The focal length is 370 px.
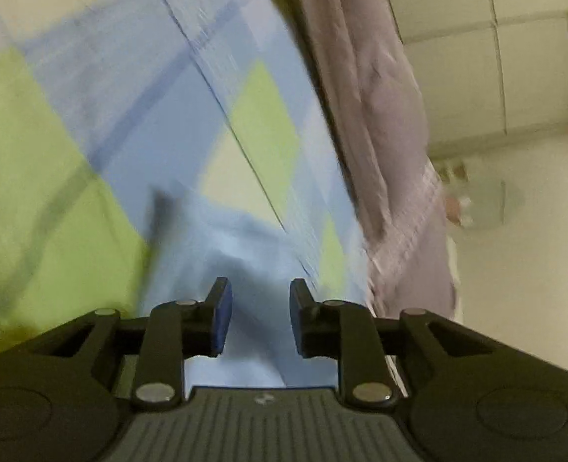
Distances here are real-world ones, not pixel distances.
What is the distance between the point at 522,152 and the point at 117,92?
275.5 centimetres

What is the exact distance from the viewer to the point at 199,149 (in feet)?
0.927

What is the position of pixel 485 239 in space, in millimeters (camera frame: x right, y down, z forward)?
(1160, 67, 1893)

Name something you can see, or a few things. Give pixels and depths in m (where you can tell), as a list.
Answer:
- checked bedsheet (24, 128): 0.128 m
- mauve blanket (371, 79): 0.647 m
- light blue garment (222, 248)

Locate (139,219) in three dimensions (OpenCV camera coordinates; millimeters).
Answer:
(-84, -6, 203)

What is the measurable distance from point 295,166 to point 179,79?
0.258m

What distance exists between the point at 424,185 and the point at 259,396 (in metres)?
1.072

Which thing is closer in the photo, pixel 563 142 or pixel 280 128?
pixel 280 128

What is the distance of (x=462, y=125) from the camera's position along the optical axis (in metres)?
2.278

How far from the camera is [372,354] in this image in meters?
0.078

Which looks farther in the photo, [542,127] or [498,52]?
[542,127]

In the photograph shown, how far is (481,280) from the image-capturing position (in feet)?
5.689

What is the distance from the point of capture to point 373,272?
3.002ft

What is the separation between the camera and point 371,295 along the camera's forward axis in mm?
910

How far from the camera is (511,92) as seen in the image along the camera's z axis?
2035mm

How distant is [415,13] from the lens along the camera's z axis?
178.2 cm

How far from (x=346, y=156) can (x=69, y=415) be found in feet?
2.473

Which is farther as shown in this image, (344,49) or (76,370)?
(344,49)
